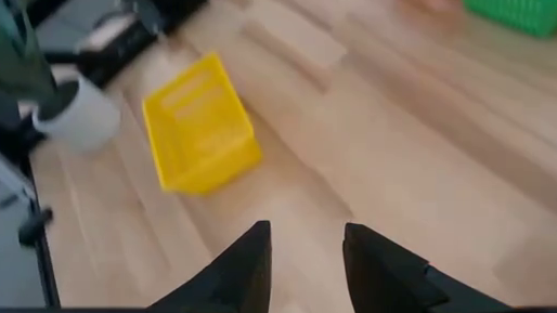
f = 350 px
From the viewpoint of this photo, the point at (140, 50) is 61.2 centimetres away.
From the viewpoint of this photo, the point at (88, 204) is 48.2 centimetres away.
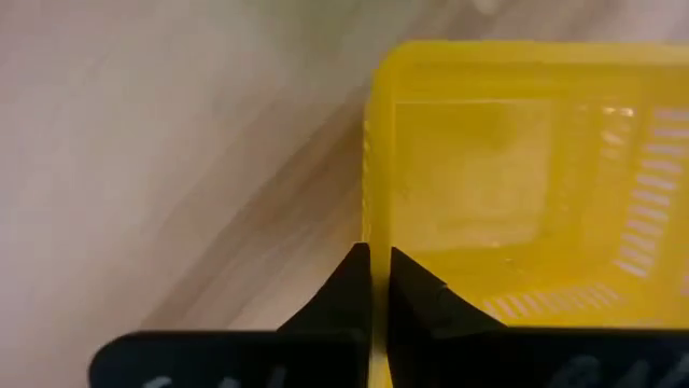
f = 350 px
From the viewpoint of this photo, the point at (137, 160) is 13.1 centimetres away.
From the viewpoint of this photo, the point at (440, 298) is 7.0 centimetres away.
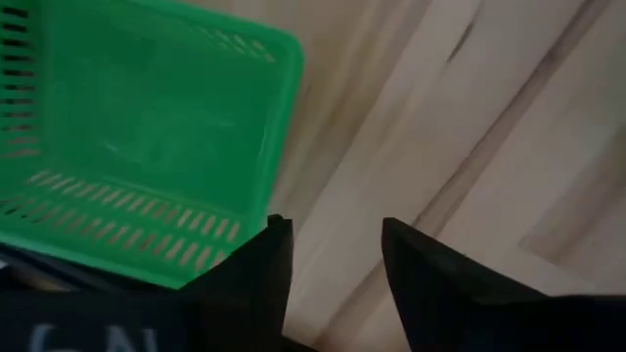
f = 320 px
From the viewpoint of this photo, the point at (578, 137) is 15.7 centimetres away.
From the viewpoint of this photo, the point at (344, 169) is 17.1 centimetres away.
